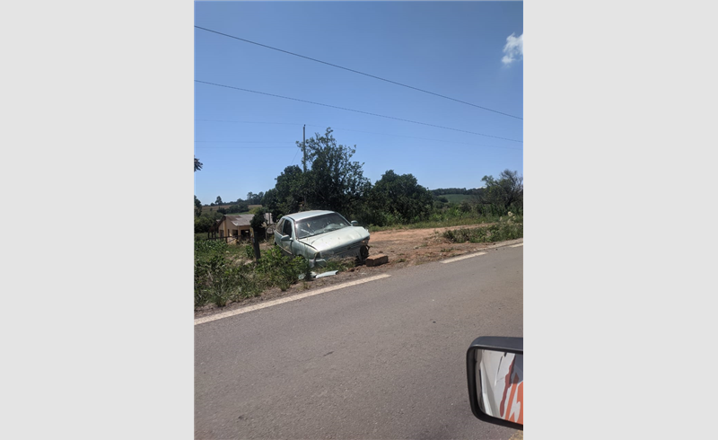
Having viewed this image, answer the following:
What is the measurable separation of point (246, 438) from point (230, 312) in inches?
110

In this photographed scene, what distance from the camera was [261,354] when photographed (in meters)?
3.30

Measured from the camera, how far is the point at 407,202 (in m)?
36.0

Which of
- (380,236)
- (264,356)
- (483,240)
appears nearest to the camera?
(264,356)

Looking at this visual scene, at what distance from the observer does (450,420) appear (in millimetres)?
2275

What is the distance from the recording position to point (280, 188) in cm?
2812

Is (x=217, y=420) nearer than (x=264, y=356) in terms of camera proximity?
Yes

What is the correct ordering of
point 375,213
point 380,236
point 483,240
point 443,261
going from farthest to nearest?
point 375,213
point 380,236
point 483,240
point 443,261

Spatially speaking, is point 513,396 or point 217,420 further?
point 217,420

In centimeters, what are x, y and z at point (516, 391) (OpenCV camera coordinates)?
(48, 52, 113)

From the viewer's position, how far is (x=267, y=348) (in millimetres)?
3420

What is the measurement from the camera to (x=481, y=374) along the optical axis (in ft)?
4.20

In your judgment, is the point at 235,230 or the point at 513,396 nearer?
the point at 513,396

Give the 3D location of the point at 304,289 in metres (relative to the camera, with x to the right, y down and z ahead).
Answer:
(-0.86, 1.10, 5.84)

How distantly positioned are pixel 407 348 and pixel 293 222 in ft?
19.8

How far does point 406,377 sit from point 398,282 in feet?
11.1

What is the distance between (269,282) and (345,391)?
388 centimetres

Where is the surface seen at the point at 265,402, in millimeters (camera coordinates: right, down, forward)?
(-636, 1239, 2506)

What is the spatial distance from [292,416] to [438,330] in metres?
1.94

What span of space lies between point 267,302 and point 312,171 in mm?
21694

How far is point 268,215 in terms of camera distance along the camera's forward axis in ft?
47.4

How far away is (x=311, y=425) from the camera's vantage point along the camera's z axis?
7.37 feet

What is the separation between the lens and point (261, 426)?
2.24 m
